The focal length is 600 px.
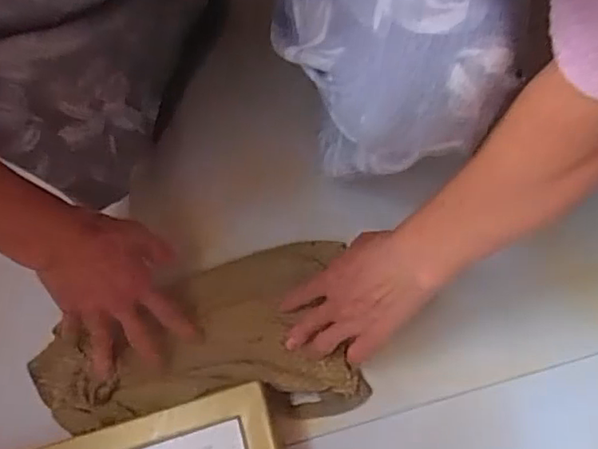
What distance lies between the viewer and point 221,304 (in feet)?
1.93

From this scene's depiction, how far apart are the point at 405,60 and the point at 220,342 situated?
35.0 centimetres

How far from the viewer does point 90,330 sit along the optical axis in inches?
21.20

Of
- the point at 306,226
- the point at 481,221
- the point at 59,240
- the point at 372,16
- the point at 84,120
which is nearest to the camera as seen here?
the point at 372,16

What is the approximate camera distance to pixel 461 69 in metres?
0.31

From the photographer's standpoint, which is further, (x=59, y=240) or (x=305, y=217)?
(x=305, y=217)

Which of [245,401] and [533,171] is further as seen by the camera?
[245,401]

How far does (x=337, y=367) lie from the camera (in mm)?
539

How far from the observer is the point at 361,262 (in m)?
0.48

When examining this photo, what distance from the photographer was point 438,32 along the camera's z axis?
306 millimetres

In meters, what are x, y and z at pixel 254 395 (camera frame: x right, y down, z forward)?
(-0.036, 0.140, 0.495)

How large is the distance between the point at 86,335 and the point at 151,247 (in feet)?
0.32

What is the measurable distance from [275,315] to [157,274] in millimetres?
117

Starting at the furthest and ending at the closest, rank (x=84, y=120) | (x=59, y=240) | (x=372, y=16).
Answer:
(x=84, y=120), (x=59, y=240), (x=372, y=16)

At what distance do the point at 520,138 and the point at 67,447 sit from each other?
416 mm

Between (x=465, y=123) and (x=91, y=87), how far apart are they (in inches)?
13.36

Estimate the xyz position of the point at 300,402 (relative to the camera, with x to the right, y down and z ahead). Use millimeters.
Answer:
(2, 160, 548)

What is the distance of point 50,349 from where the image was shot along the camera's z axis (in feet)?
1.89

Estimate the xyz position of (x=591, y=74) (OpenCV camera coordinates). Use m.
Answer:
(0.137, -0.070, 0.279)

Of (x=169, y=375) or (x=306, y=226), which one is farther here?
(x=306, y=226)

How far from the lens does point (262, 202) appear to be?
700 millimetres

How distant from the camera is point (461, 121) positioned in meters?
0.34

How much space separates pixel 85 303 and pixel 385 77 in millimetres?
331
